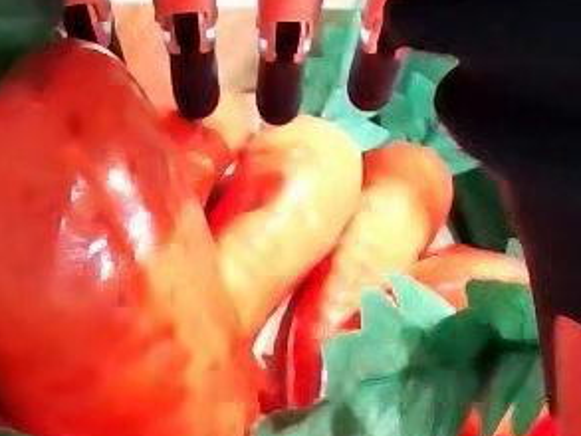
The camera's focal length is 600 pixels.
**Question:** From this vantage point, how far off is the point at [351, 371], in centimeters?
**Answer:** 11.4 cm

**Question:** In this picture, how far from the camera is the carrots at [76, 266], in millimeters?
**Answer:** 89 mm

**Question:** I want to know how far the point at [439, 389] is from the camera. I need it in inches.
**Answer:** 4.4 in

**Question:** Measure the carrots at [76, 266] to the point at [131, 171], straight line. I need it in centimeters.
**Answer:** 1.8 cm

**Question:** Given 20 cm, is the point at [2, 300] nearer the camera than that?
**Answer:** yes

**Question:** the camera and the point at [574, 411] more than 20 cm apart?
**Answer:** no

